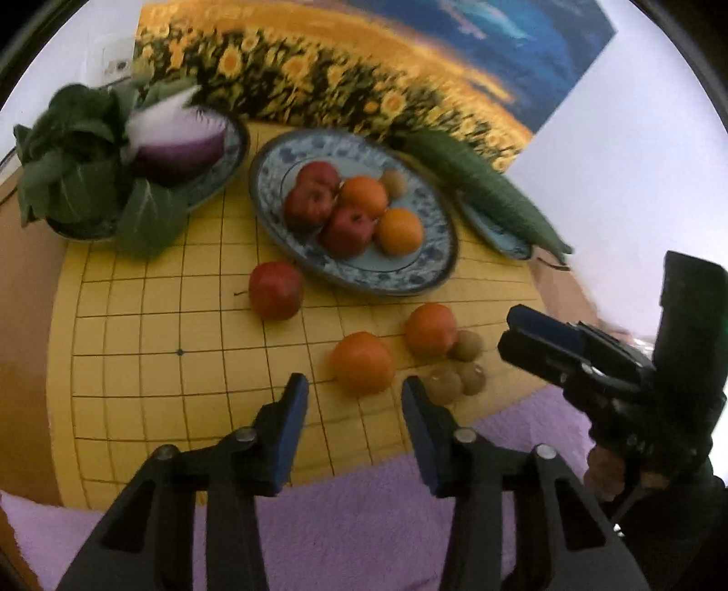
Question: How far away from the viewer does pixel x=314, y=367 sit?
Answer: 154 millimeters

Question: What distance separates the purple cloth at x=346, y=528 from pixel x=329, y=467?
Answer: 38 millimeters

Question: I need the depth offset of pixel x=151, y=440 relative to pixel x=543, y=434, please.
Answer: -100 millimeters

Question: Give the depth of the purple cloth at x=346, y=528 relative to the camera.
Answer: 115 millimeters

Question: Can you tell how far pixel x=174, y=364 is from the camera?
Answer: 121 millimeters

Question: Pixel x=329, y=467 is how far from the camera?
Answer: 133 millimeters

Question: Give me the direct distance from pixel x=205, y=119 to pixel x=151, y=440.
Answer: 190 millimeters

